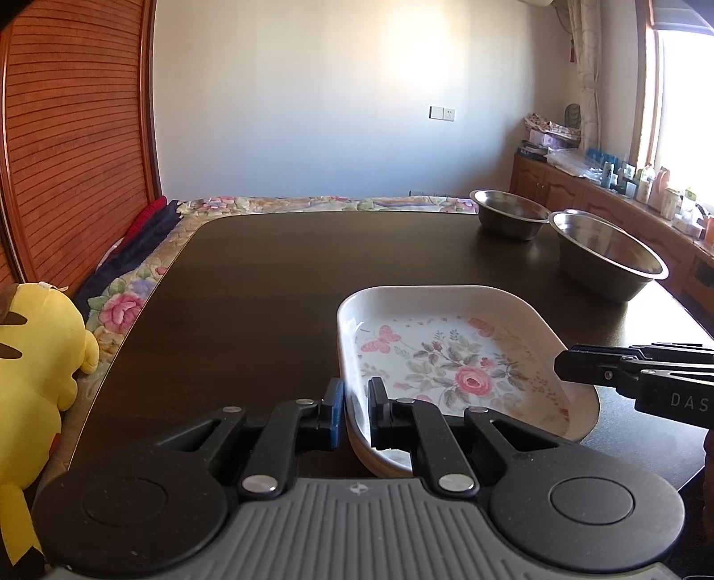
What distance is there between the floral plate @ x=451, y=362 and the dark table @ x=268, y=286 in millimeters?
=> ~182 mm
When you look at this photo, can you tell me which of the two, the dark table @ x=268, y=286 or the floral plate @ x=451, y=362, is positioned farther away from the camera that took it?
=> the dark table
From this vantage point, how far off is the spot at pixel x=95, y=380 in millimeters?
=> ~467 mm
